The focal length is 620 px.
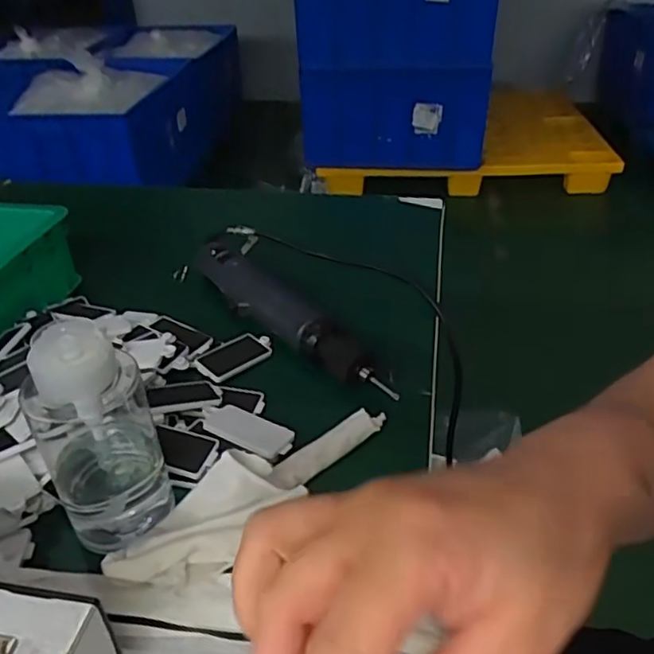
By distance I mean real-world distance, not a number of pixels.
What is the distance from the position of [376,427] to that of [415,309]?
161 mm

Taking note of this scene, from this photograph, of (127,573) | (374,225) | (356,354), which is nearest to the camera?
(127,573)

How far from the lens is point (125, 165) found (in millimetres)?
1774

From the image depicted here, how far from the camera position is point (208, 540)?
34.4 centimetres

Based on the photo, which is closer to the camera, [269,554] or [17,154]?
[269,554]

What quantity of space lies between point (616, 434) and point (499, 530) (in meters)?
0.087

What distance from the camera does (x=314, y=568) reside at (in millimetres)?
188

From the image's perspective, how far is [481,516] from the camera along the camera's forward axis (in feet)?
0.602

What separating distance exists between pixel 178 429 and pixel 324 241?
406 millimetres

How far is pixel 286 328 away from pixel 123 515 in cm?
20.0

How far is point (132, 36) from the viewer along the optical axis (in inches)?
99.23

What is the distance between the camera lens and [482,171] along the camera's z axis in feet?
7.042

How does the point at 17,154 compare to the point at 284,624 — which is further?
the point at 17,154

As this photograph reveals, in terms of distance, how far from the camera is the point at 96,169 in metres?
1.766

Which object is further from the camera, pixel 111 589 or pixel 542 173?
pixel 542 173

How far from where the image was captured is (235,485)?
0.367 metres

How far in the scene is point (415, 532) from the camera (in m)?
0.178

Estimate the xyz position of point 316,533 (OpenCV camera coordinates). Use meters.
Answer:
(-0.004, 0.069, 0.207)

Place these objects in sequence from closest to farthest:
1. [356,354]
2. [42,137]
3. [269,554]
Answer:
[269,554] → [356,354] → [42,137]

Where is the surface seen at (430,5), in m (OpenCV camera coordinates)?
(0.333, -1.041, 1.995)

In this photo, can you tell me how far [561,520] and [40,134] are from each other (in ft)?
6.142

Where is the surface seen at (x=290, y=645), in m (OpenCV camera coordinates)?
(-0.011, 0.093, 0.180)

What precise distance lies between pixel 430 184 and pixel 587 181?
1.805 ft
